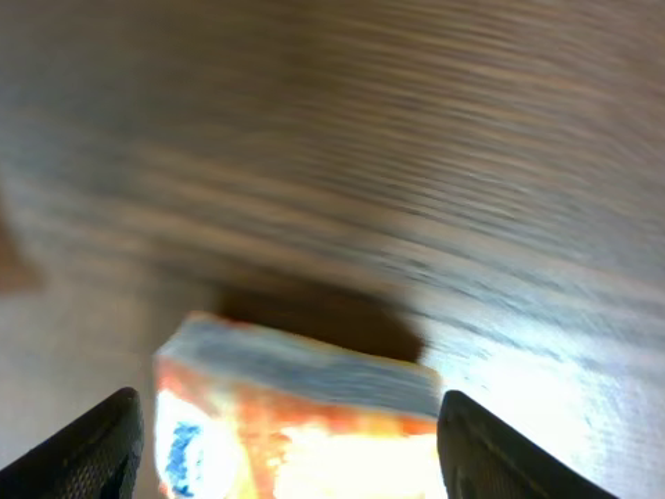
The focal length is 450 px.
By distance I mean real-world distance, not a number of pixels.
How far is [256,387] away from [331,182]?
0.189 feet

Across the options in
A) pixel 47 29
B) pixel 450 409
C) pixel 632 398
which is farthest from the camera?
pixel 632 398

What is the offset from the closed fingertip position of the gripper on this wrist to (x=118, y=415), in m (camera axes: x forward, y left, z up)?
(-0.016, 0.029, 0.004)

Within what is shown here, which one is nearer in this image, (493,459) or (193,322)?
(493,459)

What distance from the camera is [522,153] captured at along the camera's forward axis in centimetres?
11.7

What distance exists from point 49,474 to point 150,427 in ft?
0.347

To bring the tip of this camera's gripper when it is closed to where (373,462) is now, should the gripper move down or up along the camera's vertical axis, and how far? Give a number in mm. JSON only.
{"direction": "down", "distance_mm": 19}

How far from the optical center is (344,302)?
13.3 centimetres

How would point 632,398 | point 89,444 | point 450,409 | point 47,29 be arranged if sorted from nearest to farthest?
point 89,444
point 450,409
point 47,29
point 632,398

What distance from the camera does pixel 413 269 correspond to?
0.129 metres

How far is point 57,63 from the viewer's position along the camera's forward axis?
4.52 inches

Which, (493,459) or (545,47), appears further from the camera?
(545,47)

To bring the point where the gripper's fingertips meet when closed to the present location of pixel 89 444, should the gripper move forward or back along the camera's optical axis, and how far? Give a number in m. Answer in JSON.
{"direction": "back", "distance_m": 0.027}

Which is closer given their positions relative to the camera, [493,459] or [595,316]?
[493,459]

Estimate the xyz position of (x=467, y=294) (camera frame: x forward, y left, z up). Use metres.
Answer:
(0.130, -0.037, -0.013)

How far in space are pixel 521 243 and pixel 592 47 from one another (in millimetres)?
48

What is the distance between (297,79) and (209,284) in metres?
0.064

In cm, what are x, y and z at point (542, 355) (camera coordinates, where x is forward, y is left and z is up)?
(13.5, -6.0, -3.0)

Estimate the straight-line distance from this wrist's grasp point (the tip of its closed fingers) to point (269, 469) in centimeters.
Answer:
3.0

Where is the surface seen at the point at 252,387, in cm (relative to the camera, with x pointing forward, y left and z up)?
(11.5, 2.1, -3.6)

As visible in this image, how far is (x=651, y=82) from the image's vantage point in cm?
11.1

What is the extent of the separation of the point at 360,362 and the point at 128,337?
76 mm

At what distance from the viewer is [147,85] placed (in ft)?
0.380

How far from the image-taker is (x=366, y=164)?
0.120 m

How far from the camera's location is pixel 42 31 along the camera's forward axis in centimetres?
11.2

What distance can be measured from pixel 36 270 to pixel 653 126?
6.94 inches

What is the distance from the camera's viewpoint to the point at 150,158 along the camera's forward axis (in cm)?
12.2
